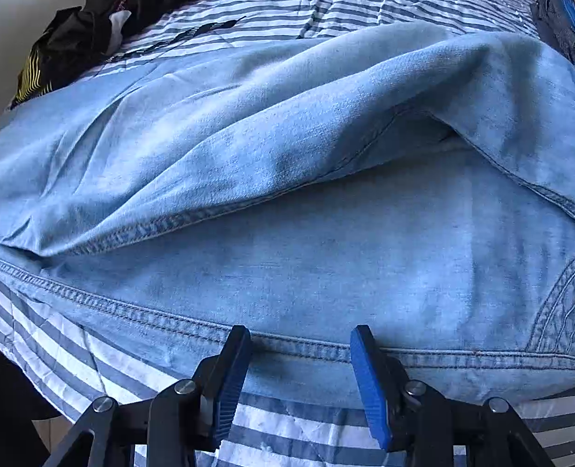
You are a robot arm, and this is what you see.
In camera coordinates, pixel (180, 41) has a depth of 0.256 m.
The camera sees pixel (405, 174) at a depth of 0.140 m.
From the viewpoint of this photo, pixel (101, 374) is 0.146 m away.
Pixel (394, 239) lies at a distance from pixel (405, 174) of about 0.037 m.
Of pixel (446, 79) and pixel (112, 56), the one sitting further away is pixel (112, 56).
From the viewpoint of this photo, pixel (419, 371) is 0.104 m away.
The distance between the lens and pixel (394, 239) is 0.130 m.
